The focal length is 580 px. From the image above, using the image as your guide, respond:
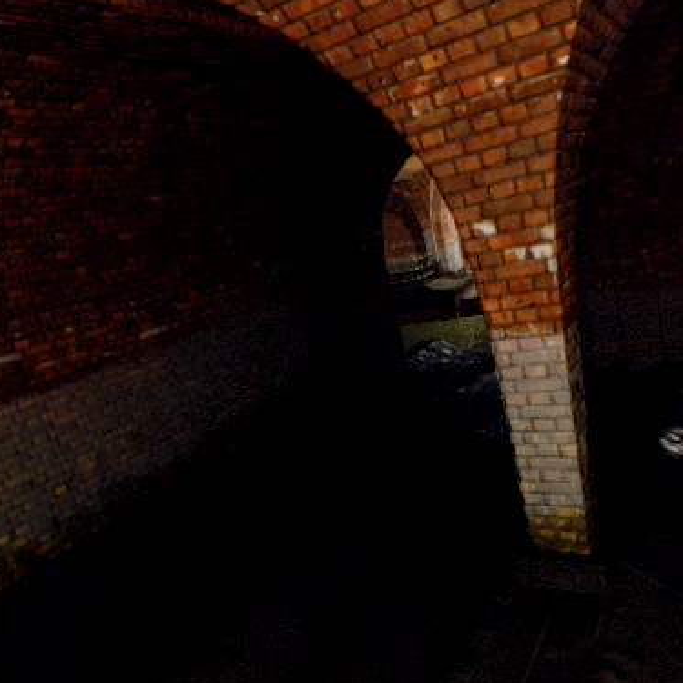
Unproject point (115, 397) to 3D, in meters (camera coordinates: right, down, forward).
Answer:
(-2.45, 0.66, 6.66)

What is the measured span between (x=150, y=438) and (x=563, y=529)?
4.90m

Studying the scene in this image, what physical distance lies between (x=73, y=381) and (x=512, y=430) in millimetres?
4634

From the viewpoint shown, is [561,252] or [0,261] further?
[0,261]

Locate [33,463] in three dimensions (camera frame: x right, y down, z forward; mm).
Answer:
(-2959, 1223, 5878)

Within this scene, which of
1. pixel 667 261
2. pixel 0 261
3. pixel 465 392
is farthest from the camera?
pixel 465 392

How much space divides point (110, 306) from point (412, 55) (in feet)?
15.5

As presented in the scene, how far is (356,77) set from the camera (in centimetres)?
330

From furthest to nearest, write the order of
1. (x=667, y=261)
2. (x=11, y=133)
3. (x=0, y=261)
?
(x=667, y=261) > (x=0, y=261) > (x=11, y=133)

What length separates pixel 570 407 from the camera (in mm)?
3530

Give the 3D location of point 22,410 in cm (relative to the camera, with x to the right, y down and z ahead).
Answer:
(-302, 70, 586)

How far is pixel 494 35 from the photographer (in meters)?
2.88

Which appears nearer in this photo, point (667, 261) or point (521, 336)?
point (521, 336)

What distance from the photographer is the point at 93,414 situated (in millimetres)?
6431

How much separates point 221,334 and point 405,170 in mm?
15741

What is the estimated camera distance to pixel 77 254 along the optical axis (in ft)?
20.7

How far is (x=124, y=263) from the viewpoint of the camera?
6805mm

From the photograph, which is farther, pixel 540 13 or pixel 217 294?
pixel 217 294

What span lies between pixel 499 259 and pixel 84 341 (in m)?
4.69

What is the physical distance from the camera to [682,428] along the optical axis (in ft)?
19.3

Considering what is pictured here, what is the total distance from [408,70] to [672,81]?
17.3 feet

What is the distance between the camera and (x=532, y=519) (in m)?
3.88

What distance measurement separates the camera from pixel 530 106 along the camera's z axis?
3.02 meters
